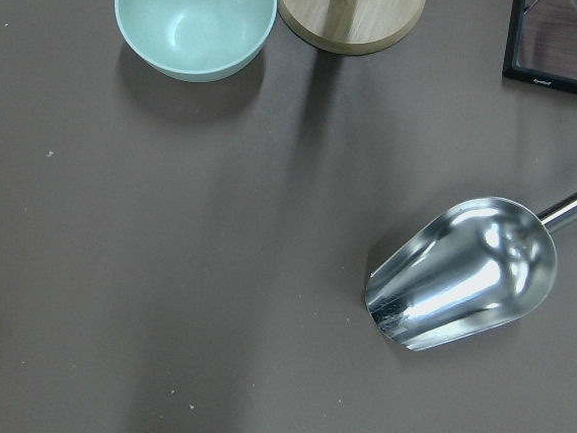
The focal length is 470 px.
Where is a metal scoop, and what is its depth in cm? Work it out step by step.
Position in the image: (477, 270)
Opposite edges: (466, 201), (506, 322)
Size in pixels = √((506 − 466)² + (322 − 201)²) = 127 px
True size ≈ 9.8 cm
Depth = focal length × true size / size in pixels = 470 × 9.8 / 127 = 36.3 cm
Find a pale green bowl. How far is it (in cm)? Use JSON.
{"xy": [195, 6], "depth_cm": 43.8}
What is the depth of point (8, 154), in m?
0.415
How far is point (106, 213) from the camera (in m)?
0.405
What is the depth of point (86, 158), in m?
0.416
